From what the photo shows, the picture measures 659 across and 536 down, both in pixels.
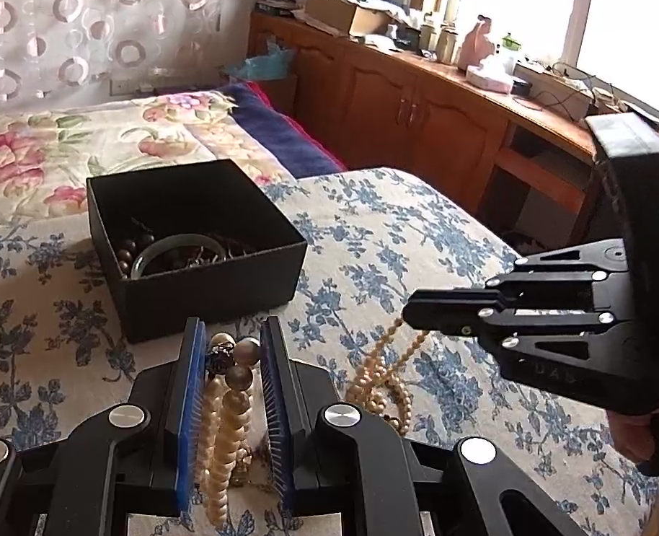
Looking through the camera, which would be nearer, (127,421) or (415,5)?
(127,421)

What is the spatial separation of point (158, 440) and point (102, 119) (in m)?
1.33

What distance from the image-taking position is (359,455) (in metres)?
0.07

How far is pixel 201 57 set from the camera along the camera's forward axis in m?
2.00

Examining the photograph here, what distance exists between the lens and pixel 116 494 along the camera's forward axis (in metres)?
0.06

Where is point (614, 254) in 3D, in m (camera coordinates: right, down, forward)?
(0.170, -0.003, 0.222)

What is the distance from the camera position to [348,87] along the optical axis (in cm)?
174.0

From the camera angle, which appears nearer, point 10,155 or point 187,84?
point 10,155

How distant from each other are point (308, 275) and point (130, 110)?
1.15 m

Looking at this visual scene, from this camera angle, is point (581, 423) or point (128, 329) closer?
point (128, 329)

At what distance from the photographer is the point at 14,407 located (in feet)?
0.66

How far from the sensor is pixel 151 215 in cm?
34.5

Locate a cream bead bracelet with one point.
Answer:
(383,379)

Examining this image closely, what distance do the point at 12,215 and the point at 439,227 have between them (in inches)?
31.23

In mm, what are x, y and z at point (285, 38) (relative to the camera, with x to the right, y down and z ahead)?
(-177, -1096, 1926)

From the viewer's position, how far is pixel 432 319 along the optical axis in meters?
0.23

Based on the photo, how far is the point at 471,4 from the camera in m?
1.73

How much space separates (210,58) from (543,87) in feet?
5.29
